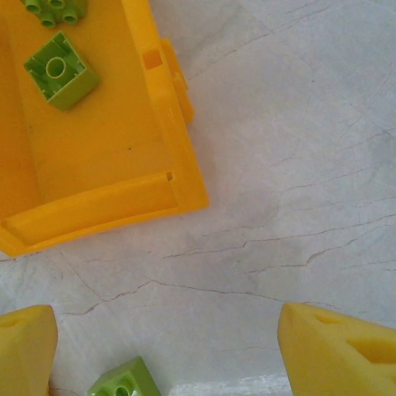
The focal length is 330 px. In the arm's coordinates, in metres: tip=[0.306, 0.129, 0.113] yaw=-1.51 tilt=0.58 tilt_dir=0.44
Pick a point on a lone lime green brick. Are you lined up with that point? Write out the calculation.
Lone lime green brick: at (123, 381)
Spot straight below the gripper: (207, 270)
Gap right in the picture ≈ -0.046 m
Gap up in the picture ≈ -0.060 m
Picture right, in the arm's axes = (cos(yaw), sin(yaw)) = (cos(-1.51), sin(-1.51)) = (0.061, -0.998)
Picture up, in the arm's axes = (-sin(yaw), cos(yaw)) = (0.998, 0.061)
Move = gap right × picture right + gap up × picture up = -0.046 × (0.061, -0.998) + (-0.060) × (0.998, 0.061) = (-0.063, 0.042) m
Goal = tip + move = (0.306, 0.129) + (-0.063, 0.042) = (0.243, 0.171) m
Distance to move = √((-0.063)² + 0.042²) = 0.076 m
Lined up (within 0.02 m)? 0.076 ≥ 0.02, so no
